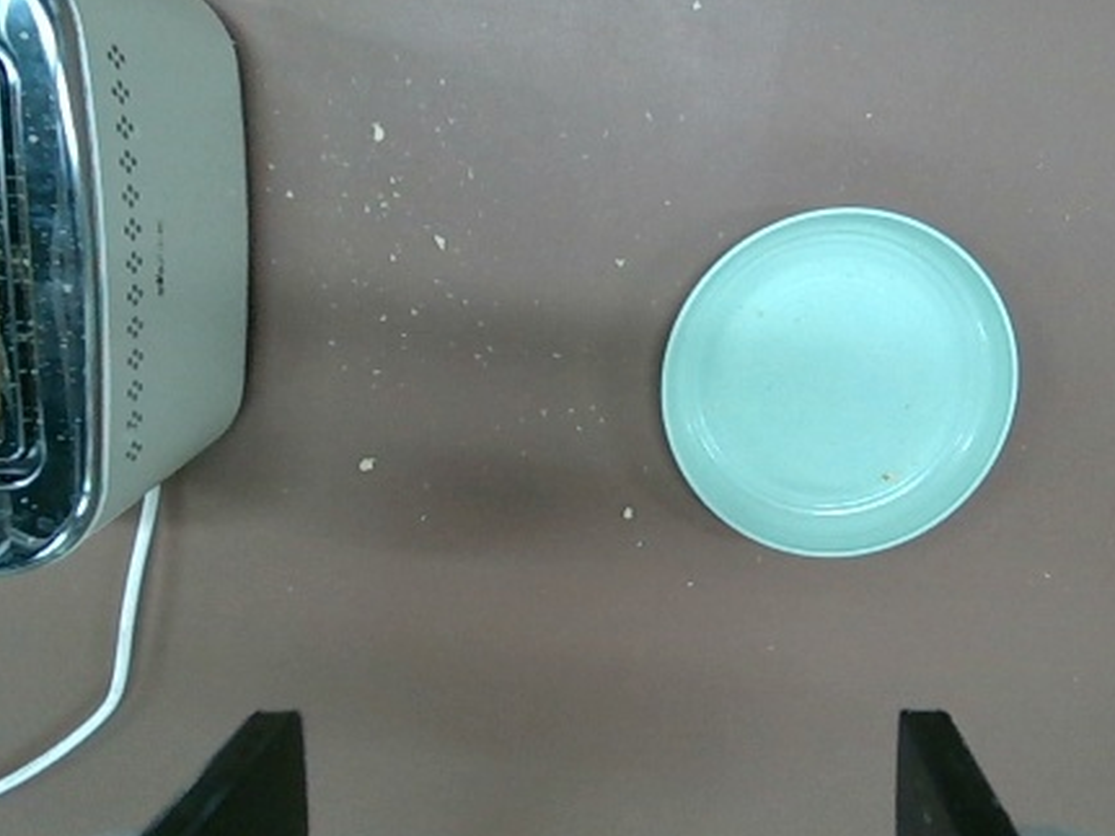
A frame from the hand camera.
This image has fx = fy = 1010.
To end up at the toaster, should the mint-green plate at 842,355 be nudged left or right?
Left
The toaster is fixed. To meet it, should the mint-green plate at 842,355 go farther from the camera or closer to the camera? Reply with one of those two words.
Closer
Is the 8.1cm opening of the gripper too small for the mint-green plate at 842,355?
Yes
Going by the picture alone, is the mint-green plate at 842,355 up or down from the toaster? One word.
Down
